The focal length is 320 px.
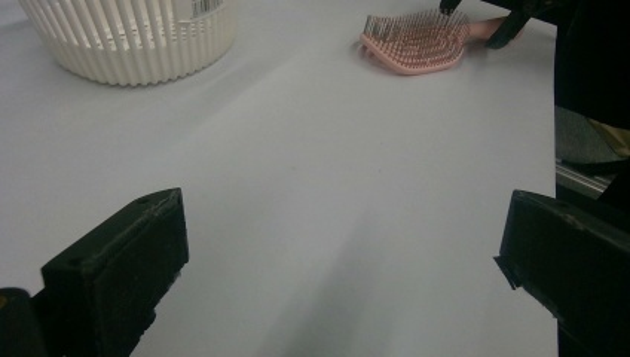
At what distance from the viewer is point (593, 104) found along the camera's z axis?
47.92 inches

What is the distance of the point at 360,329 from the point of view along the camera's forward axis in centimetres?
15.2

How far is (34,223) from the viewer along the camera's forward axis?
0.538ft

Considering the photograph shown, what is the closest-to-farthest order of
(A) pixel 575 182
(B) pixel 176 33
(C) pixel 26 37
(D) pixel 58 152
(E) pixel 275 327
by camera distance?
(E) pixel 275 327 → (D) pixel 58 152 → (B) pixel 176 33 → (C) pixel 26 37 → (A) pixel 575 182

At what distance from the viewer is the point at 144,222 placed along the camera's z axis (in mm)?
73

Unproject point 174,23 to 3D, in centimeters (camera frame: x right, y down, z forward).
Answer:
(-9.4, -10.5, 21.7)

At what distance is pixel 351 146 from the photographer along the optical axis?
23.5cm

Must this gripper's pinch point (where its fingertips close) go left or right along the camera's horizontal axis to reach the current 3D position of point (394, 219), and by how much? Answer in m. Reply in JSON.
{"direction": "right", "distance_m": 0.039}

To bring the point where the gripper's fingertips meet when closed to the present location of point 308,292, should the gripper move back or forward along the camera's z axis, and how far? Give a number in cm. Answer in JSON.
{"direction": "forward", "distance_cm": 4.8}

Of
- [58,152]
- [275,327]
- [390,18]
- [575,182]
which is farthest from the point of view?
[575,182]

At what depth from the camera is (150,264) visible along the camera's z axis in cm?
7.3

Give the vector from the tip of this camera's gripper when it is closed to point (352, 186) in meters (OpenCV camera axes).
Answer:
(0.015, -0.001, 0.098)

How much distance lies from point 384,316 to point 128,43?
0.753 feet

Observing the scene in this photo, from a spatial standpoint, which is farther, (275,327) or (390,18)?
(390,18)

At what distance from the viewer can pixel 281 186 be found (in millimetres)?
202

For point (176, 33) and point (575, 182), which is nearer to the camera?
point (176, 33)

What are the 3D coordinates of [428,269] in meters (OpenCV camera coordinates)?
(0.064, 0.051, 0.178)

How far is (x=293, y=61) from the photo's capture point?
30.0 centimetres

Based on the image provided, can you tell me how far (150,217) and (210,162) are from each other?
0.446ft

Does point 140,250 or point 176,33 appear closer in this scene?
point 140,250

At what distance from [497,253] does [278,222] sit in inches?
5.15

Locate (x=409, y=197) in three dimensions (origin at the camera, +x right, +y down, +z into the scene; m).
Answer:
(0.063, 0.013, 0.211)

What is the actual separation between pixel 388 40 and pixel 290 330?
0.971 feet

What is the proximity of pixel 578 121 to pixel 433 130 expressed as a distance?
174.6 cm

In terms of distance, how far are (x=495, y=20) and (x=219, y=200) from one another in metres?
0.362

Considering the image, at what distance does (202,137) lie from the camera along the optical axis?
0.722 feet

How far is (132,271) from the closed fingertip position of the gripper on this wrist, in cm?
6.8
